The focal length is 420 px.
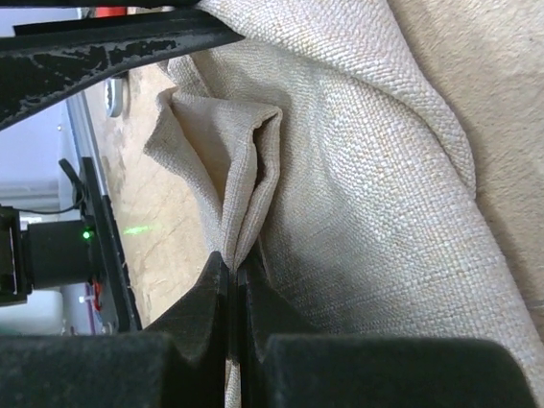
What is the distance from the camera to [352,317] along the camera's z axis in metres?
0.107

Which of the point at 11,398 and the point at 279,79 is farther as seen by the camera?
the point at 279,79

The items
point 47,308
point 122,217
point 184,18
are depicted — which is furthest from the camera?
point 47,308

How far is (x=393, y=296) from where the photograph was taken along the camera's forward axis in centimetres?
9.5

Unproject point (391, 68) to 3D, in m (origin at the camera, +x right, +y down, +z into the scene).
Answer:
(0.024, -0.027, 0.087)

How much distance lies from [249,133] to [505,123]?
0.064 m

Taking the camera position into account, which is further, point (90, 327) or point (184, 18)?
point (90, 327)

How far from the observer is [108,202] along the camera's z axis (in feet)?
1.269

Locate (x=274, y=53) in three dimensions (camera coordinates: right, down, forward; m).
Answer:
(0.001, -0.043, 0.120)

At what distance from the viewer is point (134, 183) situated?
0.304 meters

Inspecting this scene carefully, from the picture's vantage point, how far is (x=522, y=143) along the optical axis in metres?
0.078

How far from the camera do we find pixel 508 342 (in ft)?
0.251

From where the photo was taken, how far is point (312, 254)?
11.8 centimetres

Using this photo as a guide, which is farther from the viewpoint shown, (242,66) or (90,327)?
(90,327)

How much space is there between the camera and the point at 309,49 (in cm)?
9.3

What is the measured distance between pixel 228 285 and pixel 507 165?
6.8 centimetres

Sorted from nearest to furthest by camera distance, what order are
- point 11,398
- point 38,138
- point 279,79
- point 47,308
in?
point 11,398, point 279,79, point 38,138, point 47,308

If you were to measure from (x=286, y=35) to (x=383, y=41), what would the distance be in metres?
0.021

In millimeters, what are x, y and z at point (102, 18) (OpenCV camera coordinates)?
(-37, -40, 88)

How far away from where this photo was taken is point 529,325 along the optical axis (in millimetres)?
77

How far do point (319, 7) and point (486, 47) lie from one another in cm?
3.5

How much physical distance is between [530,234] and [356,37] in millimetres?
51

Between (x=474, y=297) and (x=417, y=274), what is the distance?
0.038 ft
